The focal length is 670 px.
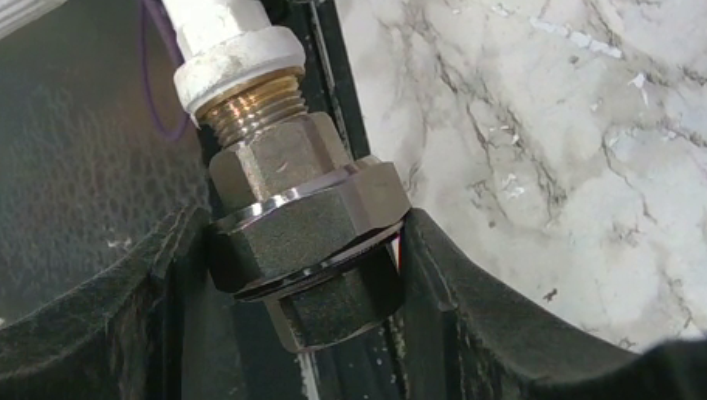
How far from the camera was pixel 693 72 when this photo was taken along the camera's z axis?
0.363 meters

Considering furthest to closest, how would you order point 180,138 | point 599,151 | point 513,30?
point 180,138 > point 513,30 > point 599,151

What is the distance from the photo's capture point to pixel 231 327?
1.693ft

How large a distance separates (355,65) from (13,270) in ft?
1.417

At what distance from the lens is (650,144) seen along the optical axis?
373 millimetres

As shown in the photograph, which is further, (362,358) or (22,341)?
(362,358)

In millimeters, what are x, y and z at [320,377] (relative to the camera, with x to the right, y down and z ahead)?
(-24, 121, 475)

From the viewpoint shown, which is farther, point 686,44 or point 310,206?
point 686,44

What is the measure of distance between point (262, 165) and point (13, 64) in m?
0.686

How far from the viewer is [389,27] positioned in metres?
0.462

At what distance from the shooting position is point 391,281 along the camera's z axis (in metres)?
0.130

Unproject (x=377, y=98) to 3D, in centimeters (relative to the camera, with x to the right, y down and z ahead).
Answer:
(1.6, -7.1, 46.4)

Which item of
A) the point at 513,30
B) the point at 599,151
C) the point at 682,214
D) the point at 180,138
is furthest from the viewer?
the point at 180,138

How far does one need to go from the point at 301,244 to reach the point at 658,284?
0.991 ft

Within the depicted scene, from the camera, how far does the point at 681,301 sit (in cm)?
36.3

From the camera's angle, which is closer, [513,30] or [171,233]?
[171,233]

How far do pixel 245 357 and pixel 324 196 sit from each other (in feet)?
1.344

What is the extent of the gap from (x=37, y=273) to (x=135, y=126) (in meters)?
0.190

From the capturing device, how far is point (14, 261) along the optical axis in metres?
0.673

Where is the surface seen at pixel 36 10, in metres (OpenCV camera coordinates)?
(-0.070, -0.042, 0.142)

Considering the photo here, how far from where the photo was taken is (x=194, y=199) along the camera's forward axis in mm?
543

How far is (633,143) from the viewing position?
1.239 feet
